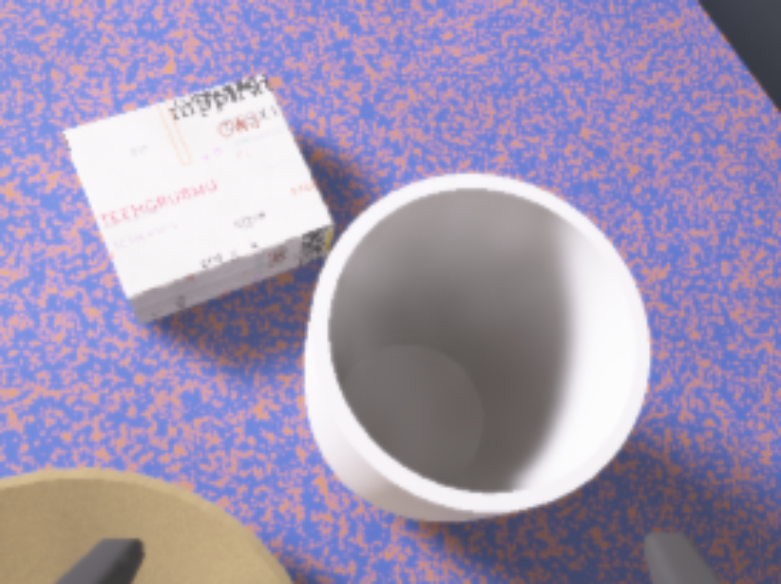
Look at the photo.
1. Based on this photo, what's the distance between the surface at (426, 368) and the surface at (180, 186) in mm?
104 millimetres
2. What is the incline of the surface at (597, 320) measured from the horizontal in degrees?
89°
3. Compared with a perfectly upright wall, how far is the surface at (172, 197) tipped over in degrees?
90°
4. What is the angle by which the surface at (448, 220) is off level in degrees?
89°
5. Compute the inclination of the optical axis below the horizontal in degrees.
70°
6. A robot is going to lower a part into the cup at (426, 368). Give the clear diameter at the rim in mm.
74 millimetres
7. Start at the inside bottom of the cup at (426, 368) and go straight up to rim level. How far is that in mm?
113 millimetres
